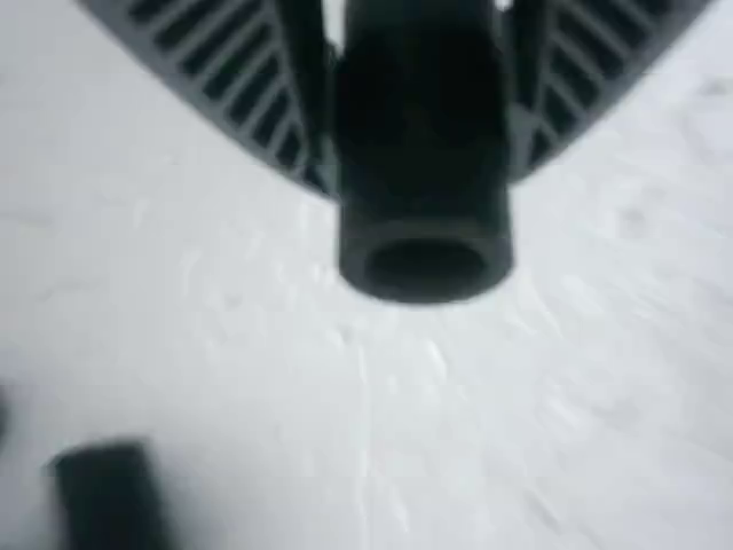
Q1. which is deeper the spot at pixel (573,401) or the spot at (173,462)
A1. The spot at (173,462) is further away.

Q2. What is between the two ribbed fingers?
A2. A dark tube-shaped object

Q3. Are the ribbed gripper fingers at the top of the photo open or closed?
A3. They look closed around a dark tube-shaped object.

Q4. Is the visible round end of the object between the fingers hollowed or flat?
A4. Hollowed

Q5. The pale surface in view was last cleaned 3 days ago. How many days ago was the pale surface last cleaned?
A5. It was last cleaned 3 days ago.

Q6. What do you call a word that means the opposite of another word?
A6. An antonym

